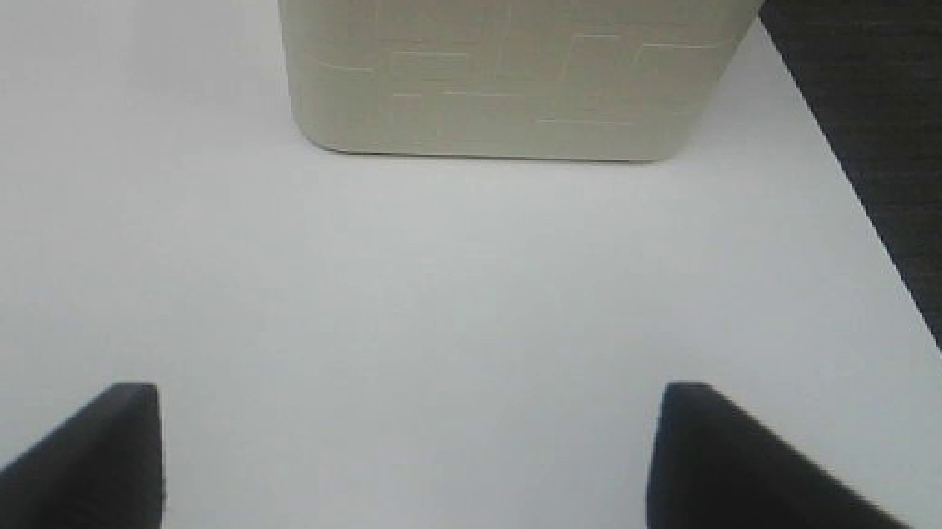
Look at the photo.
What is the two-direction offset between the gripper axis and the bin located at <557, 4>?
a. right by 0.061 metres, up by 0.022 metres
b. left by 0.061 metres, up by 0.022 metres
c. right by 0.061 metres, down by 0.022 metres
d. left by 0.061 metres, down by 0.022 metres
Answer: a
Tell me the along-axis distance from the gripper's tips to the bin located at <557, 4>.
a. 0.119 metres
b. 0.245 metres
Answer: b
